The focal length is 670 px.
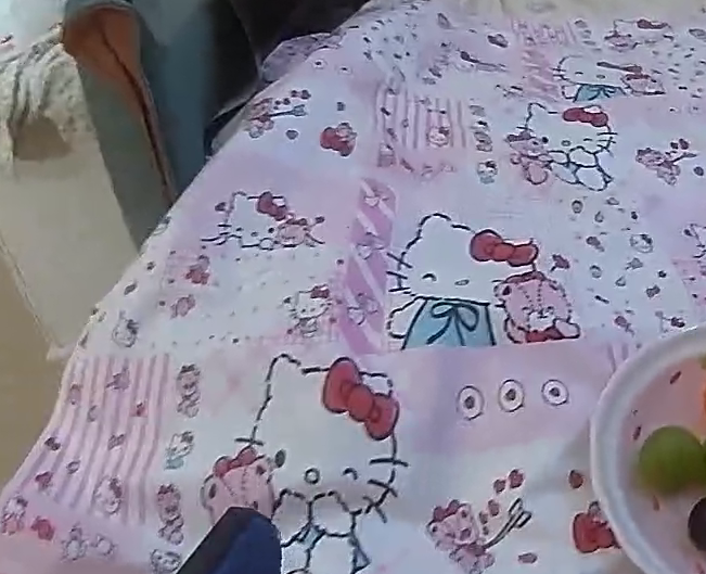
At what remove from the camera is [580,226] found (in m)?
0.443

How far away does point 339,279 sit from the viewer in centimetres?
39.7

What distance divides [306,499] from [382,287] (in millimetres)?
146

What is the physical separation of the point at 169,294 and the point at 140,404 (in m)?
0.073

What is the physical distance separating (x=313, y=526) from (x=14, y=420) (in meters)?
0.895

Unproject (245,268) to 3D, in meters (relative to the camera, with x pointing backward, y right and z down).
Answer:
(-0.417, -0.068, -0.012)

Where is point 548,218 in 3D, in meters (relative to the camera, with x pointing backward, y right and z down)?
(-0.453, 0.136, -0.049)

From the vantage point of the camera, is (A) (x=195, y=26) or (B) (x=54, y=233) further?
(B) (x=54, y=233)

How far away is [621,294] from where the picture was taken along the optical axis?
15.21 inches

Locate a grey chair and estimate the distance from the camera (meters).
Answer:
(148, 53), 0.476 meters

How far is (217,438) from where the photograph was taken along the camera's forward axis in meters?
0.337

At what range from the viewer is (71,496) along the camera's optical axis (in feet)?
1.031

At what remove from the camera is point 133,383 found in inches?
14.48

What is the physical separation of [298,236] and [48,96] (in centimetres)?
46.4

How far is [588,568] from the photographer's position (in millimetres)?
259

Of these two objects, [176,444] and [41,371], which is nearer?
[176,444]

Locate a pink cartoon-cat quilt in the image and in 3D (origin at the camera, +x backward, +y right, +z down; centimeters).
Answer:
[666,236], at (-42.8, 21.6, -3.8)

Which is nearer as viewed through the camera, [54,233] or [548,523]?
[548,523]

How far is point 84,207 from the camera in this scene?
813 millimetres
